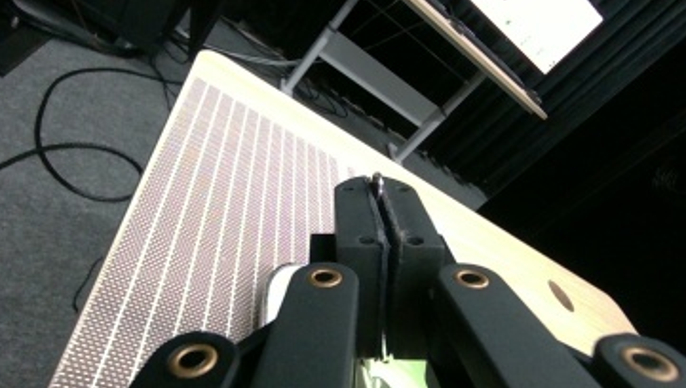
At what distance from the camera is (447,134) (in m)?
2.643

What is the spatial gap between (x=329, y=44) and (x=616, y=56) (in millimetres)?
1674

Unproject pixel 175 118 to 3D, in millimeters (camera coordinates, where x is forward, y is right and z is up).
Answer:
(294, -121, 54)

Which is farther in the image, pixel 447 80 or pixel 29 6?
pixel 447 80

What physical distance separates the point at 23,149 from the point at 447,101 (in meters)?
1.831

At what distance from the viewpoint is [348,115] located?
2404 mm

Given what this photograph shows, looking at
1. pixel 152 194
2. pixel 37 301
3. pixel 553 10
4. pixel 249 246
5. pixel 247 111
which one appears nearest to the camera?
pixel 152 194

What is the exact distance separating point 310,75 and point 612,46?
1.719 m

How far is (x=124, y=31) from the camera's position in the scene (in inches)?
52.96

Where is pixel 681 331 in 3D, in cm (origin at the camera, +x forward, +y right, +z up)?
(135.6, 109.1, -44.4)

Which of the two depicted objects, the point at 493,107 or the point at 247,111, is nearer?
the point at 247,111

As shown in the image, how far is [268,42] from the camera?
89.02 inches

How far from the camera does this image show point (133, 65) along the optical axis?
4.684ft

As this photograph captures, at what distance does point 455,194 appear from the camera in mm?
2632

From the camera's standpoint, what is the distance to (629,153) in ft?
5.165

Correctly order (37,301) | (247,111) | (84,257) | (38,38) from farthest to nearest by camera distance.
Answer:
(38,38) > (84,257) > (37,301) > (247,111)

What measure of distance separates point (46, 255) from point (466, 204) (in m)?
2.288

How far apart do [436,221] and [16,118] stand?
107.5 cm

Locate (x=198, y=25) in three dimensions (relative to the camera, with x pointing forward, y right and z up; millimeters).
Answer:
(1487, -532, 620)

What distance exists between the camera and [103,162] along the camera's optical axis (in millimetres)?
1080

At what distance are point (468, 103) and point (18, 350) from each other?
7.830 feet

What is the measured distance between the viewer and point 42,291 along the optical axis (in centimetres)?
79.4

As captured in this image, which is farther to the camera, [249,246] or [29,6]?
[29,6]
